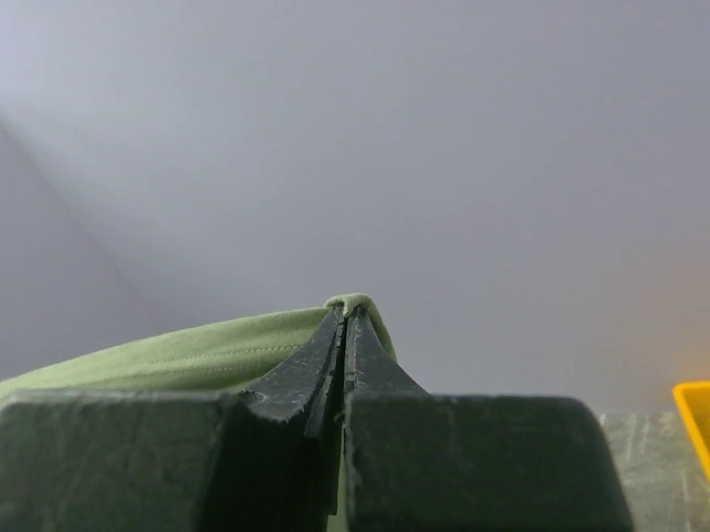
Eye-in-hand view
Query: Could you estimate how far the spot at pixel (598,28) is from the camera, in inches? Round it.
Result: about 17 inches
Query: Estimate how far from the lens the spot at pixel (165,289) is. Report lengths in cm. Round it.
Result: about 88 centimetres
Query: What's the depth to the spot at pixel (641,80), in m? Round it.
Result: about 0.45 metres
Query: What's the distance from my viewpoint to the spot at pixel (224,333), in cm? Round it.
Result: about 18 centimetres
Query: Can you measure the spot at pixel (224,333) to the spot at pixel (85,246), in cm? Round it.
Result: about 83 centimetres
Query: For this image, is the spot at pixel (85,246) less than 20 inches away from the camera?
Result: no
